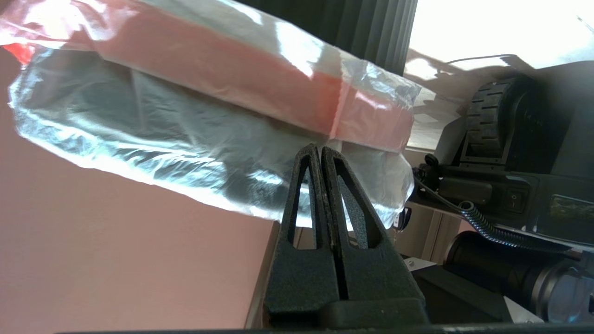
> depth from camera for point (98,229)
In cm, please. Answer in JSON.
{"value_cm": 70.5}
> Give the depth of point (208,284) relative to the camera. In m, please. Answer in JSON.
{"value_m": 0.815}
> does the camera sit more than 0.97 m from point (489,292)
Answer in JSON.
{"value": false}
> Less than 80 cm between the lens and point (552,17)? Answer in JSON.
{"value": true}
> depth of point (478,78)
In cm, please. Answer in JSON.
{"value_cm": 53.9}
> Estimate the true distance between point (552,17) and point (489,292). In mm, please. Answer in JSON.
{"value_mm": 393}
